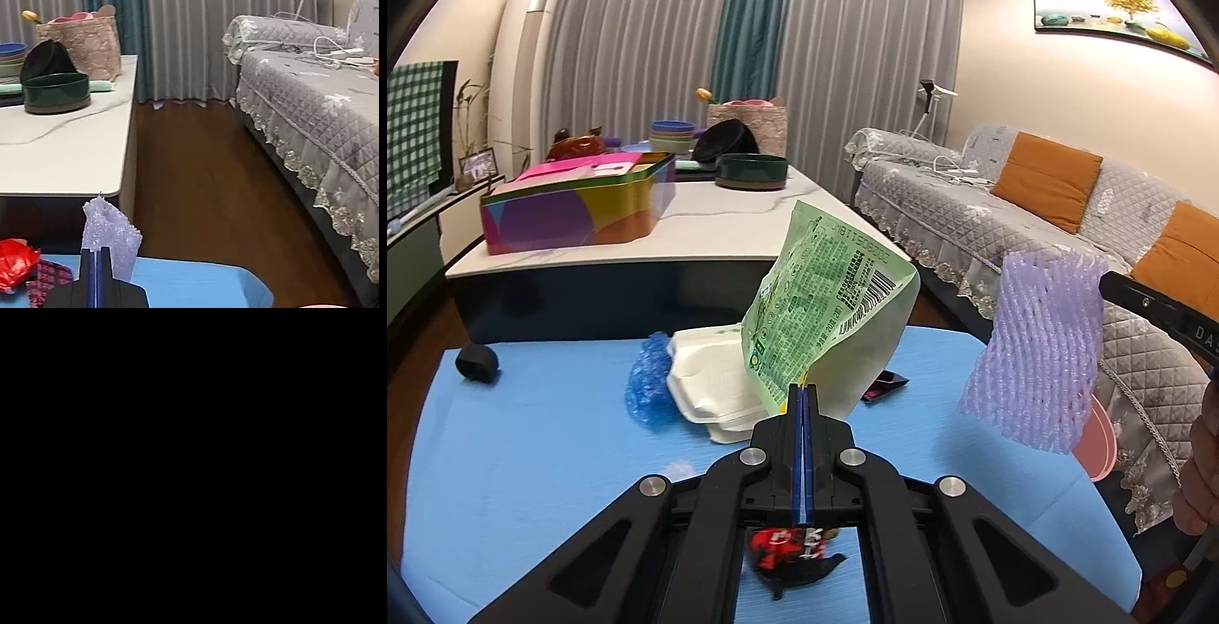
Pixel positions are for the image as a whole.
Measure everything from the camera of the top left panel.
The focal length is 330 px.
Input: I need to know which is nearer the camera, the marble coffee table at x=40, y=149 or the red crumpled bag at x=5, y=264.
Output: red crumpled bag
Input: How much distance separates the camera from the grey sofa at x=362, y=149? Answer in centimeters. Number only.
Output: 68.4
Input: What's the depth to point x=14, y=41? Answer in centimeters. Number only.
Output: 190.4
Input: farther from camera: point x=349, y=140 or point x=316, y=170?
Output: point x=316, y=170
